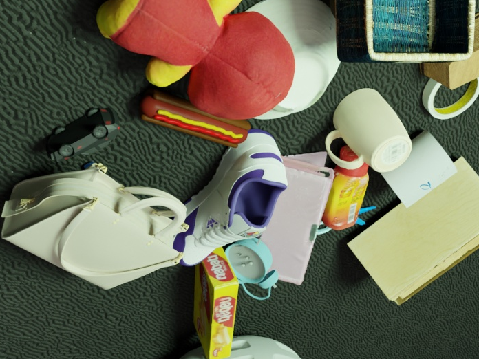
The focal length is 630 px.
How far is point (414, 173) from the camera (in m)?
0.97
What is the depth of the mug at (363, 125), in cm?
88.7
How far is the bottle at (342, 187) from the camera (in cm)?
97.8
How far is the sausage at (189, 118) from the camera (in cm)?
79.0
